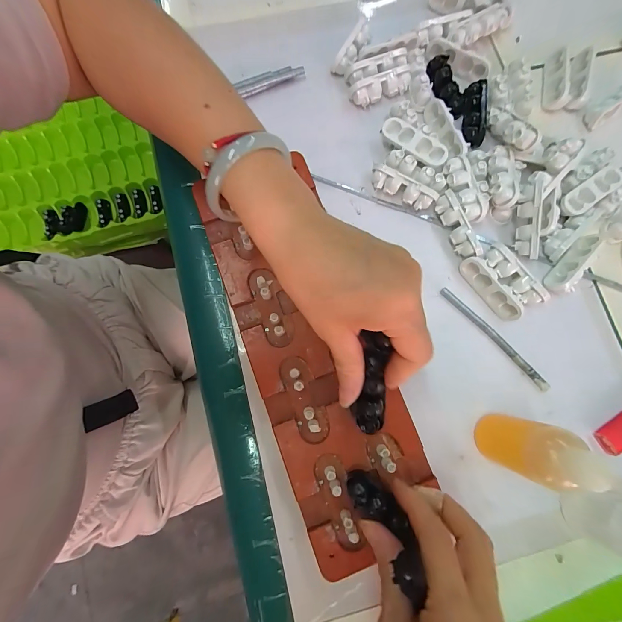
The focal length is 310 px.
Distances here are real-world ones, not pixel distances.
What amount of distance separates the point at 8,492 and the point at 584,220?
468 millimetres

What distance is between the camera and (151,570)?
3.124 ft

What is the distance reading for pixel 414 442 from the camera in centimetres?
22.6

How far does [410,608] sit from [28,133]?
86.1cm

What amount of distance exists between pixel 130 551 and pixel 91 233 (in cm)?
99.9

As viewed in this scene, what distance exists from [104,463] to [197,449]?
97 mm

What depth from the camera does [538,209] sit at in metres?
0.252

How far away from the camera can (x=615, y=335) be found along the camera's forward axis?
0.877ft

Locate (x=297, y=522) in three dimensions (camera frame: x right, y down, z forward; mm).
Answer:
(-11, 161, 232)

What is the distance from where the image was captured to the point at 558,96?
29.1cm

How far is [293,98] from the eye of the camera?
29.7cm

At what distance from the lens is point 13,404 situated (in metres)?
0.199

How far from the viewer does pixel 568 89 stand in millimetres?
290

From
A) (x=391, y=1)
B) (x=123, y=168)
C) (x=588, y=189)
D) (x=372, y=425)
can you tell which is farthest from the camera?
(x=123, y=168)

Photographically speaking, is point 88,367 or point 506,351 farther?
point 88,367

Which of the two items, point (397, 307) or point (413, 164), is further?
point (413, 164)

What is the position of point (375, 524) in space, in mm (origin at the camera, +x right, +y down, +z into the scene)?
(42, 138, 197)

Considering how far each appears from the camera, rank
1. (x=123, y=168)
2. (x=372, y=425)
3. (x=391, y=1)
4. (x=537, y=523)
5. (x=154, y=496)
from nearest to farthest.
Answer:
(x=372, y=425) → (x=537, y=523) → (x=391, y=1) → (x=154, y=496) → (x=123, y=168)

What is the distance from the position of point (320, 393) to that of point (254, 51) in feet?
1.081

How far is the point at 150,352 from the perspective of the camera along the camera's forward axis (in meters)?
0.381

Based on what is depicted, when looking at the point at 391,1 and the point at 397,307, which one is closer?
the point at 397,307

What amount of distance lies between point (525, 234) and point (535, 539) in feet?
0.788

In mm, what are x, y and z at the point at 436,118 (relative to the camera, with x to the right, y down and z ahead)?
(119, -182, 289)
